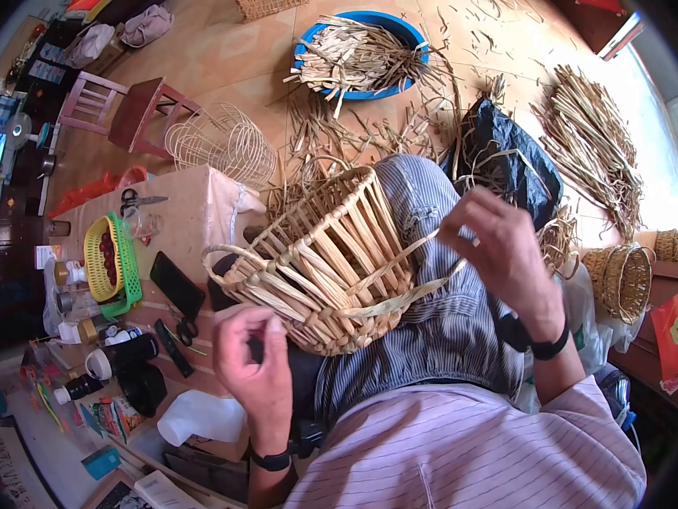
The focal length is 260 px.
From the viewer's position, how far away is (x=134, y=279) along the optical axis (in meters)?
0.472

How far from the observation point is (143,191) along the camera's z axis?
0.486 meters

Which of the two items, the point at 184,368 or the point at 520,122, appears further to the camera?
the point at 520,122

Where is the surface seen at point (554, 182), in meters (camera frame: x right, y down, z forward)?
(0.703, -0.235, 0.602)

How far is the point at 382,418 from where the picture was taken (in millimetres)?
272

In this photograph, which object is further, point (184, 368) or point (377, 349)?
point (184, 368)

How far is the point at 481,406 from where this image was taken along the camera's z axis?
0.813ft

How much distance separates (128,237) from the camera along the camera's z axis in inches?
18.78

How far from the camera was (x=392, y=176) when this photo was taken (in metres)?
0.367

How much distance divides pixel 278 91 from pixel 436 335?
992 mm

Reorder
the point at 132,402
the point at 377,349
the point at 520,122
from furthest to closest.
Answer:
1. the point at 520,122
2. the point at 132,402
3. the point at 377,349

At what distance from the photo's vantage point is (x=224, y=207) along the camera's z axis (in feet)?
1.685

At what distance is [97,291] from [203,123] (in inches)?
23.98

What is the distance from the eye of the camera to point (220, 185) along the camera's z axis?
485mm

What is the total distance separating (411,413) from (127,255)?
25.41 inches

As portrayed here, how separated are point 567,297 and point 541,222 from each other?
31.1 centimetres

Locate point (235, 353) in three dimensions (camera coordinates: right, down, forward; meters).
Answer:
(-0.096, 0.093, 0.215)

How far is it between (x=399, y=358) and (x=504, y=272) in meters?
0.211

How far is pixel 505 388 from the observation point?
31.6cm

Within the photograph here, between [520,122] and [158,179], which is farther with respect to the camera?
[520,122]

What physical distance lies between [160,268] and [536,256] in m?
0.819

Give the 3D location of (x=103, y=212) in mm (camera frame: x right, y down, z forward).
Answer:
(-668, -126, 506)

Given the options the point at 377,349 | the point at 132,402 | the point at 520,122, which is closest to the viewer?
the point at 377,349
